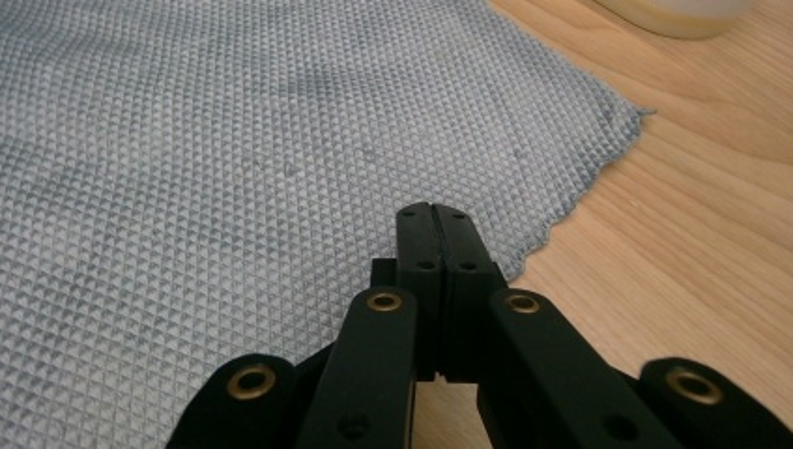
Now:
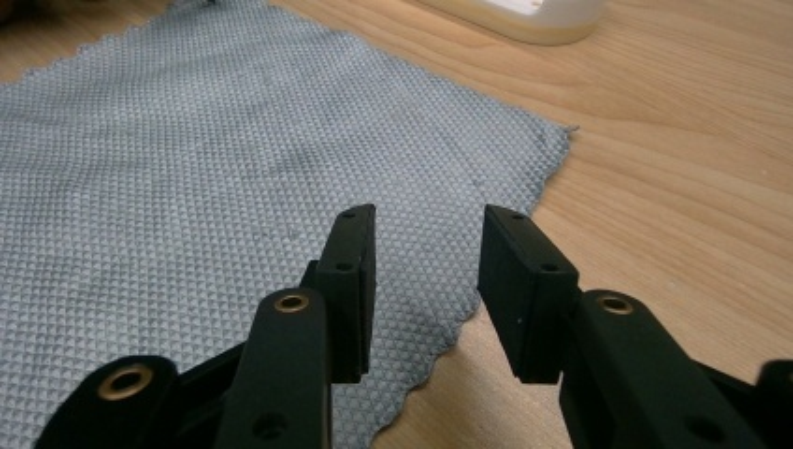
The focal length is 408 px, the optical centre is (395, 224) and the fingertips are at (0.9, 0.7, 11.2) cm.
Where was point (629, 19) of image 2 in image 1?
[781, 15]
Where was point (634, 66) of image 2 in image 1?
[786, 83]
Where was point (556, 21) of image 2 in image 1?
[688, 7]
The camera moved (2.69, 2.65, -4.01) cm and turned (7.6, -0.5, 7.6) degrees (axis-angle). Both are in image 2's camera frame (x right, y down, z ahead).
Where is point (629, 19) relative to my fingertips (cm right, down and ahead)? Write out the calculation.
Same point in image 1: (781, 15)
Lens distortion: small
Without the rotation = (781, 15) rotated by (-7.6, 0.5, -7.6) degrees = (737, 32)
Disparity in x = 737 - 629 = 108 px
Pixels from centre = 737 - 395 = 342 px
Depth = (focal length * move right - pixels from centre * move ahead) / disparity = (408 * 2.69 - 342 * (-4.01)) / 108 = (1097.52 - (-1371.42)) / 108 = 2468.94 / 108 = 22.9 cm
Right of the camera: about 13.3 cm
Down from the camera: about -11.6 cm
Offset = (right, down, depth) - fingertips = (13.3, -11.6, 22.9) - (0.9, 0.7, 11.2) = (12.4, -12.3, 11.7) cm
Between the fingers? no
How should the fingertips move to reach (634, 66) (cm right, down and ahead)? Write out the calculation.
Same point in image 1: (786, 83)
Lens distortion: small
Without the rotation = (786, 83) rotated by (-7.6, 0.5, -7.6) degrees = (758, 92)
Disparity in x = 758 - 634 = 124 px
Pixels from centre = 758 - 395 = 363 px
Depth = (focal length * move right - pixels from centre * move ahead) / disparity = (408 * 2.69 - 363 * (-4.01)) / 124 = (1097.52 - (-1455.63)) / 124 = 2553.15 / 124 = 20.6 cm
Right of the camera: about 12.2 cm
Down from the camera: about -8.1 cm
Offset = (right, down, depth) - fingertips = (12.2, -8.1, 20.6) - (0.9, 0.7, 11.2) = (11.3, -8.8, 9.4) cm
Between the fingers? no
